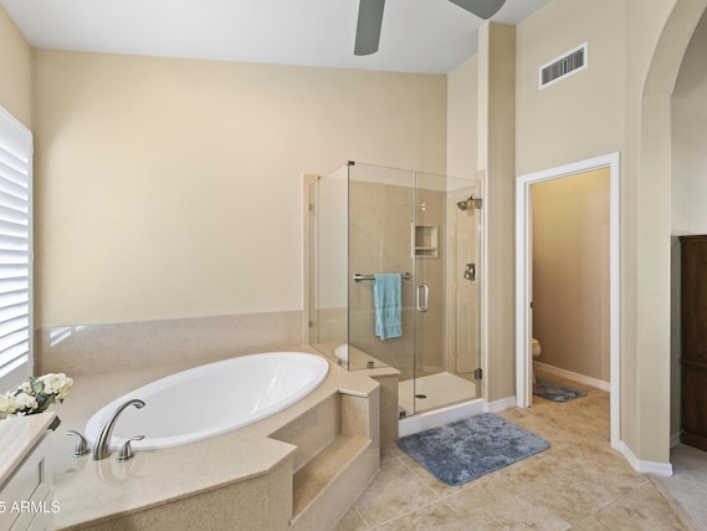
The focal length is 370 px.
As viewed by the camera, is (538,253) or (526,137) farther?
(538,253)

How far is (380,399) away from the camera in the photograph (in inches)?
100

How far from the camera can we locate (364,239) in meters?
2.97

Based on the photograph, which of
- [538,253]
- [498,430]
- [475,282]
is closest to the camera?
[498,430]

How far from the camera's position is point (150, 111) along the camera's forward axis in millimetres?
2741

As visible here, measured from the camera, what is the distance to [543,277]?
13.4 feet

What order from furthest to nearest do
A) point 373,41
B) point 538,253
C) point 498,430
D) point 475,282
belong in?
point 538,253 > point 475,282 > point 498,430 > point 373,41

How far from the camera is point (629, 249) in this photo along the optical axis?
7.36 ft

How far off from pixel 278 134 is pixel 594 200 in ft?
10.0

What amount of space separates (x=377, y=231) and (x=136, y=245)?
1.79 m

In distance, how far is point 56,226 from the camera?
2.57m

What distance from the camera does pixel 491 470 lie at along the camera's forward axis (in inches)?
85.4

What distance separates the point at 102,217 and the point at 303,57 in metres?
1.94

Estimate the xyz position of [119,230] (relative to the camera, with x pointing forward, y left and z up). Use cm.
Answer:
(269, 165, 25)

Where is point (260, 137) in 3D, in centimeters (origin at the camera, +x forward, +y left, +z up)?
(304, 75, 104)

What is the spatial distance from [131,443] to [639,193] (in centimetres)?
293

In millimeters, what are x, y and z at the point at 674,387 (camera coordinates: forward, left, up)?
(2437, -2203, -837)

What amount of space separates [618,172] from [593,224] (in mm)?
1383

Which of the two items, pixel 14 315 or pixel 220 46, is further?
pixel 220 46

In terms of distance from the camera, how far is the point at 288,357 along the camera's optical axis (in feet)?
9.45

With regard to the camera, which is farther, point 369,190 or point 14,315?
point 369,190

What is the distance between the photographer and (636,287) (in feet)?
7.09

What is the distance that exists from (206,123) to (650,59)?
293 cm
